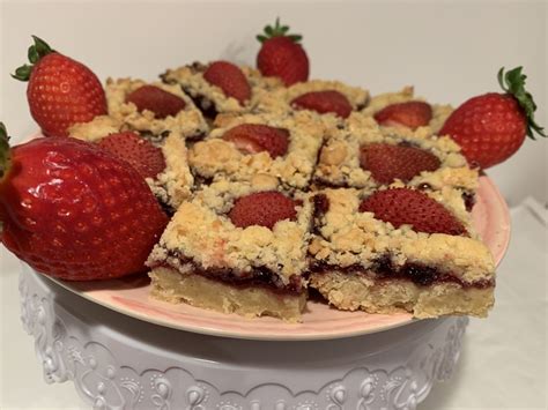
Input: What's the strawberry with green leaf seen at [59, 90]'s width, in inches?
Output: The strawberry with green leaf seen at [59, 90]: about 1.4 inches.
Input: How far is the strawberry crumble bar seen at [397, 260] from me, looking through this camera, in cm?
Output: Roughly 42.6 centimeters.
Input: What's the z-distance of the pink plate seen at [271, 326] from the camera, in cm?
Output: That's 41.3 centimeters.
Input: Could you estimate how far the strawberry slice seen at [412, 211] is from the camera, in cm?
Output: I'd estimate 44.5 centimeters.
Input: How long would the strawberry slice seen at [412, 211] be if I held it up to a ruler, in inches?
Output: Around 1.7 inches long.
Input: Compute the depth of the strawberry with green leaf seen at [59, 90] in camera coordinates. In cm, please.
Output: About 49.9 centimeters.
